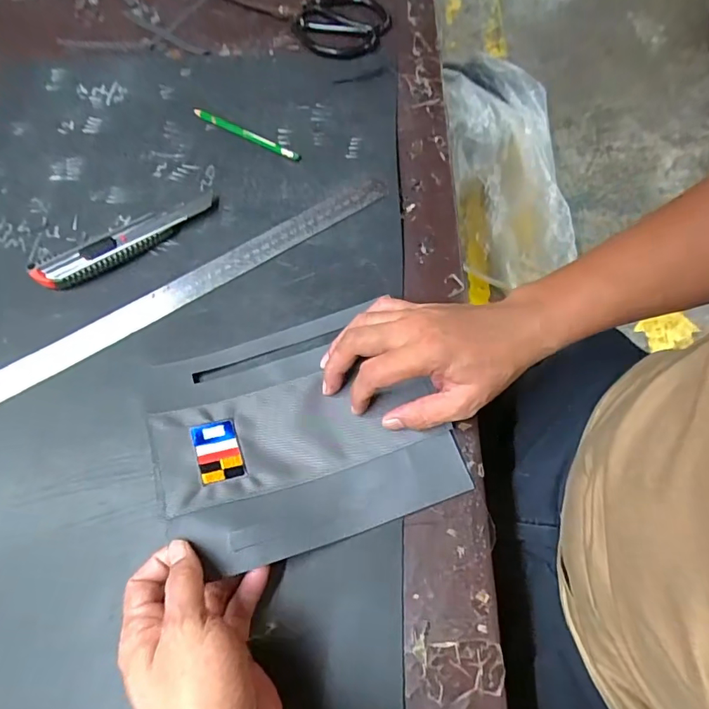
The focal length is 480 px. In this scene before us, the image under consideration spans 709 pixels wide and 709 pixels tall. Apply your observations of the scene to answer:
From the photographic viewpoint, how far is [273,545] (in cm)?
32.4

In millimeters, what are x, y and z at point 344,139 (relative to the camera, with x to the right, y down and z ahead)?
(-10, -227, 501)

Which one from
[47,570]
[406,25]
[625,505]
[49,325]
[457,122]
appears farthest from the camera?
[457,122]

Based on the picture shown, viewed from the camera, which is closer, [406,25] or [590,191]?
[406,25]

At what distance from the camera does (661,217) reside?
354 millimetres

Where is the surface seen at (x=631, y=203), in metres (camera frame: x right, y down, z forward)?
(0.842, -0.457, 1.442)

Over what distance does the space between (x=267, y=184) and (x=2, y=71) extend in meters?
0.42

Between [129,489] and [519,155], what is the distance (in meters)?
1.33

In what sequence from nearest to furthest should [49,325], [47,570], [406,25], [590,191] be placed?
[47,570] < [49,325] < [406,25] < [590,191]

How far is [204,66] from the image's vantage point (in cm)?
55.8

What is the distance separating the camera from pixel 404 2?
23.51 inches

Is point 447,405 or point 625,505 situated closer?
point 625,505

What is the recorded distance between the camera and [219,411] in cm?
37.3

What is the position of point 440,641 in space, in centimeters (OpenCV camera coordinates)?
(5.8, 19.2, 31.8)

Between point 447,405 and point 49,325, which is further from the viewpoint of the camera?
point 49,325

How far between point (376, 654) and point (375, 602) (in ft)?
0.10

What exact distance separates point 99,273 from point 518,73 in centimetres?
141.1

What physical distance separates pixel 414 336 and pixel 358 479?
0.12 metres

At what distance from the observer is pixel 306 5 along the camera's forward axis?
1.937 ft

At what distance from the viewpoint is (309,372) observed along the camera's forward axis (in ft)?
1.30

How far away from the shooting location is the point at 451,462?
0.36 m

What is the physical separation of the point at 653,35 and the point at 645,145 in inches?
22.73

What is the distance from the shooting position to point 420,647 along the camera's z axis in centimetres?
31.8
